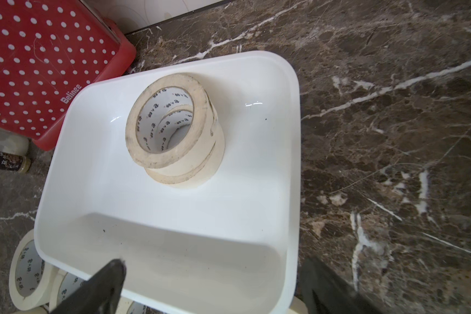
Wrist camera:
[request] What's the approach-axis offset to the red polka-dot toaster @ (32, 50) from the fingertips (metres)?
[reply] approx. 0.252 metres
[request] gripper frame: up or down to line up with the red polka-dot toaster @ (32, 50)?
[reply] up
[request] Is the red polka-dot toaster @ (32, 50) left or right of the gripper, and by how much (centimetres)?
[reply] 27.7 centimetres left
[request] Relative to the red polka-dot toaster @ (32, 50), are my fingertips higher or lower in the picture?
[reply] lower
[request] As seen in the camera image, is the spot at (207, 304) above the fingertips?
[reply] no
